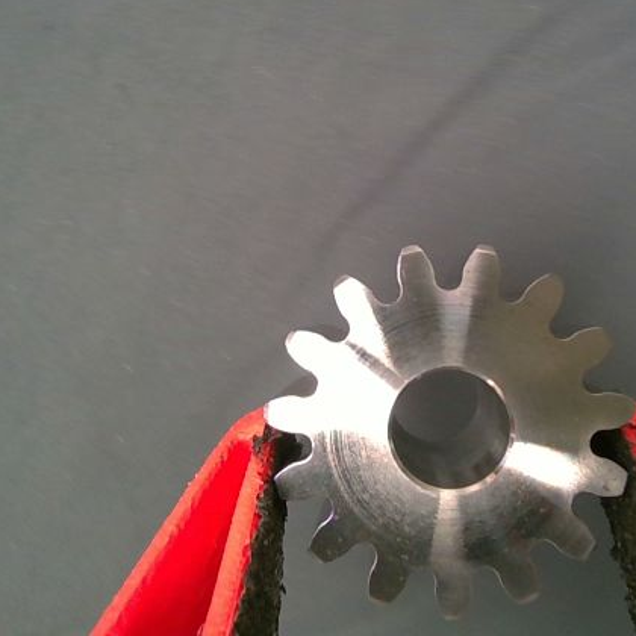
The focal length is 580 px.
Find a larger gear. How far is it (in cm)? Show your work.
Location: (467, 515)
Edges: (391, 303), (529, 598)
Size in pixels = √((529 - 391)² + (598 - 303)²) = 326 px
Actual size ≈ 4.1 cm
Distance from the camera = focal length · actual size / size in pixels = 580 · 4.1 / 326 = 7.3 cm
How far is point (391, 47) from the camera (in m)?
0.162
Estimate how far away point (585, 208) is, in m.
0.164
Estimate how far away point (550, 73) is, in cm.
15.9
